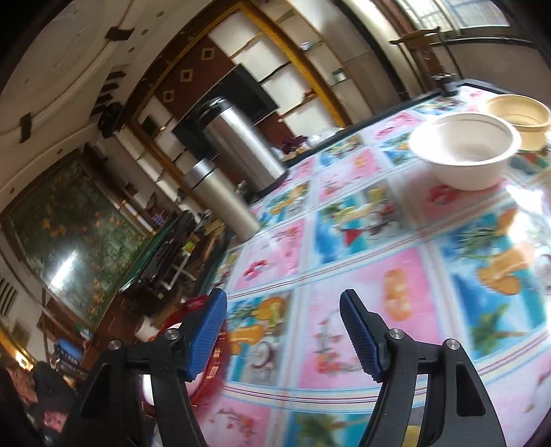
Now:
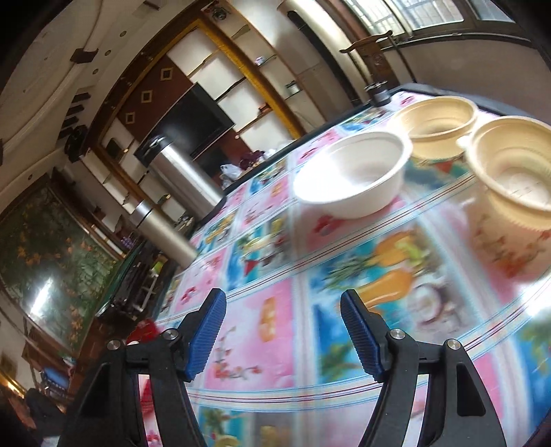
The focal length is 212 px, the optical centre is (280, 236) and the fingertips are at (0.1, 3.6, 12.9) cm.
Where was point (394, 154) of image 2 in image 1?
[500, 137]
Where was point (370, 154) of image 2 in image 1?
[471, 135]
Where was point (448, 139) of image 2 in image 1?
[535, 132]
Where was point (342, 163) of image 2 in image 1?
[445, 139]
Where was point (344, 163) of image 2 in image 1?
[447, 139]
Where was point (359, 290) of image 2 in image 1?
[495, 259]
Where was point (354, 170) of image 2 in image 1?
[455, 147]
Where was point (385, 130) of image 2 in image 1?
[484, 114]
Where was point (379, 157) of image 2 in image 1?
[481, 139]
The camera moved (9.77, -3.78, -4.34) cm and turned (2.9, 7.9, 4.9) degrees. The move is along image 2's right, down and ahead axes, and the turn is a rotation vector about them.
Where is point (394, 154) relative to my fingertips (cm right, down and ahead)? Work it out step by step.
In image 1: (500, 137)
Lens distortion: too large to triangulate
Estimated depth ≈ 21.0 cm
Right of the camera ≈ 13.5 cm
Down from the camera ≈ -9.6 cm
Offset = (right, down, depth) - fingertips = (13.5, -9.6, 21.0) - (0.1, 3.6, 12.9) = (13.4, -13.2, 8.1) cm
Is that point where the fingertips would close? no
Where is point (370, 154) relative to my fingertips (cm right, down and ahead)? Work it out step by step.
In image 1: (471, 135)
Lens distortion: too large to triangulate
Estimated depth ≈ 25.6 cm
Right of the camera ≈ 12.3 cm
Down from the camera ≈ -11.2 cm
Offset = (right, down, depth) - fingertips = (12.3, -11.2, 25.6) - (0.1, 3.6, 12.9) = (12.2, -14.8, 12.7) cm
Is that point where the fingertips would close? no
